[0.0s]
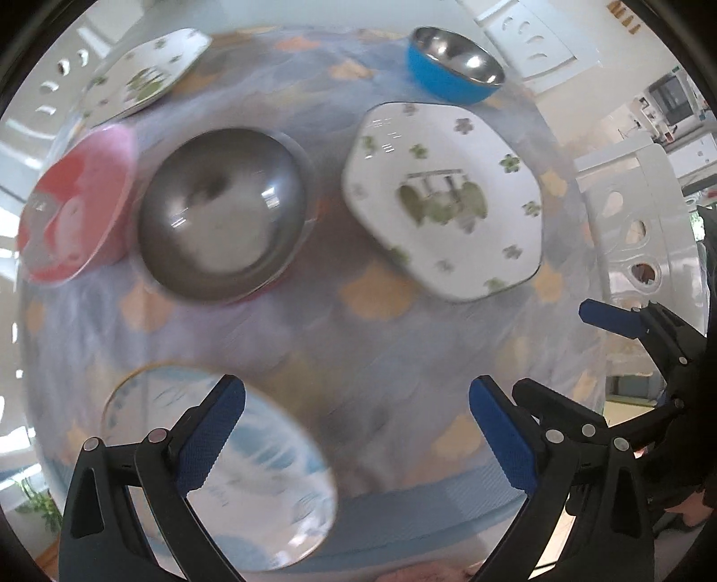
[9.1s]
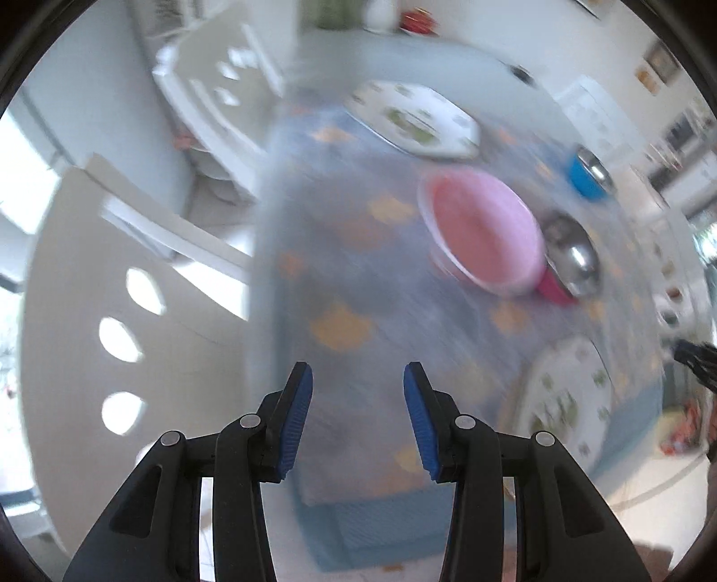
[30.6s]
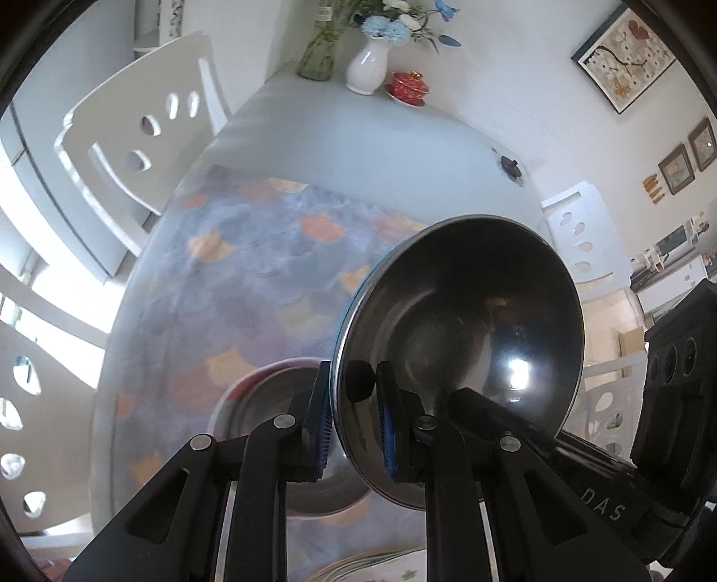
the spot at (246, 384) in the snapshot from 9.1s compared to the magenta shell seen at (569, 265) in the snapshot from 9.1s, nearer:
spot at (246, 384) in the snapshot from 9.1s
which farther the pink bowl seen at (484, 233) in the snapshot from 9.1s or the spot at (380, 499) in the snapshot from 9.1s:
pink bowl seen at (484, 233) in the snapshot from 9.1s
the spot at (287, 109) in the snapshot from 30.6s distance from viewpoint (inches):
16
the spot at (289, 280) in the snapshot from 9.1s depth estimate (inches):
10
